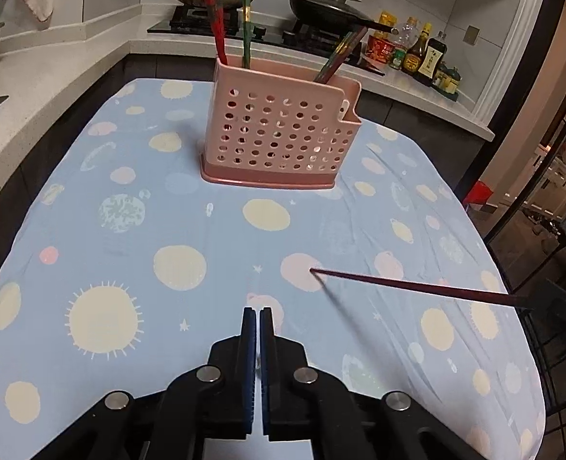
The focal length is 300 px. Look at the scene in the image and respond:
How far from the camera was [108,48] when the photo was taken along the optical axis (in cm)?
50.0

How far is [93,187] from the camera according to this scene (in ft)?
0.935

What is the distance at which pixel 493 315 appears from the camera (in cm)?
33.8

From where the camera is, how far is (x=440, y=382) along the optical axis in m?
0.246

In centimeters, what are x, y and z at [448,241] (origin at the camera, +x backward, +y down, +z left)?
(-41.4, 1.6, -25.9)

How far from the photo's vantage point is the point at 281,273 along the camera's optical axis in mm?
287

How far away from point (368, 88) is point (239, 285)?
762 millimetres

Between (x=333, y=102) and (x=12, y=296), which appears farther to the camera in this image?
(x=333, y=102)

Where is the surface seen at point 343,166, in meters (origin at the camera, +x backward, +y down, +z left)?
(-0.465, -0.102, -0.099)

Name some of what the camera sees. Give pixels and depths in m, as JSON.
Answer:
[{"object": "blue cloth", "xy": [180, 215], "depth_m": 0.299}, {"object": "pink perforated utensil holder", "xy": [279, 137], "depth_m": 0.326}]

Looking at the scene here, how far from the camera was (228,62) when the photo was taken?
29.7 cm

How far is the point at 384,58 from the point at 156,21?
3.060 ft

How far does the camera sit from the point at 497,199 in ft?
6.868

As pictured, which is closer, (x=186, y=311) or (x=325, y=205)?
(x=186, y=311)

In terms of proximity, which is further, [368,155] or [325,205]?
[368,155]

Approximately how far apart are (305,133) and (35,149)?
37.1 cm

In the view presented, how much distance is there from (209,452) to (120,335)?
11.3 cm

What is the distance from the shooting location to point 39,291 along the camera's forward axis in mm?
190
